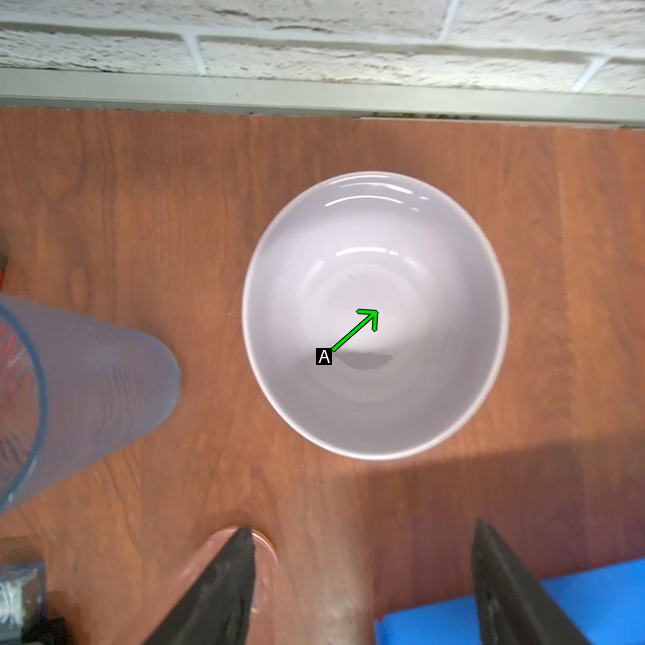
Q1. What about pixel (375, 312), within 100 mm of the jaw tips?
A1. no

